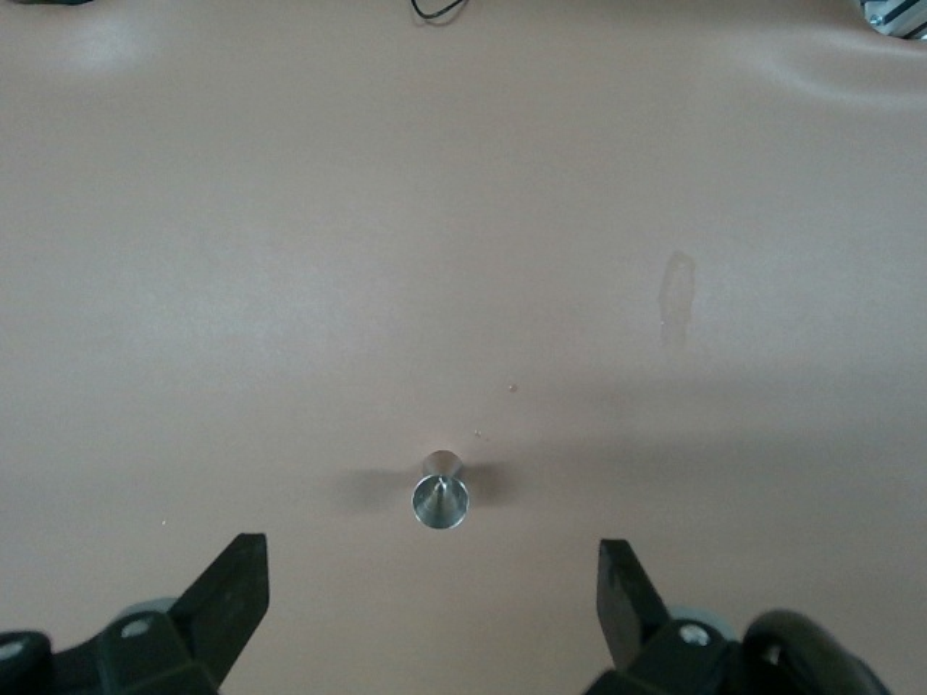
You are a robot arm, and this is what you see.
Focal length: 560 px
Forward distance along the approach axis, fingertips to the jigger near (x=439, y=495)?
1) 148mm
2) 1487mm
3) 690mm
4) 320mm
4
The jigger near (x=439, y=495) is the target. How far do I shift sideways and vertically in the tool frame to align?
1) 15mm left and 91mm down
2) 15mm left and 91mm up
1
